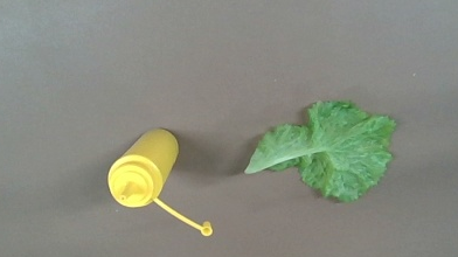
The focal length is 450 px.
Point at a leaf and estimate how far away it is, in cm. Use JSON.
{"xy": [340, 155], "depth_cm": 50.9}
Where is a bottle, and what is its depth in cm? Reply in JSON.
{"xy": [138, 175], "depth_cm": 38.0}
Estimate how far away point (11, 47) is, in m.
0.496
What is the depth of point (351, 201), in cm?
54.8
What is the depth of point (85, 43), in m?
0.496
